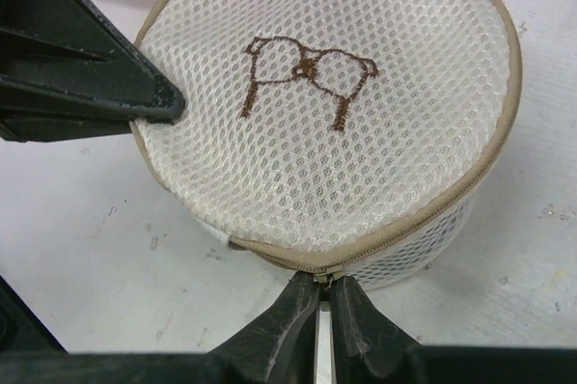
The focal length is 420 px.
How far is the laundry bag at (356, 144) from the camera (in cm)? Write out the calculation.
Physical span ≈ 14.3 cm
Edge pixels: (138, 144), (503, 144)
Apparent span = 503 − 138 = 365 px
Depth = focal length × physical span ÷ apparent span = 420 × 14.3 ÷ 365 = 16.5 cm
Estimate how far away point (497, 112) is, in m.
0.142
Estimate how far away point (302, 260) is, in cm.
13.5
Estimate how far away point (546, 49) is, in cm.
25.9
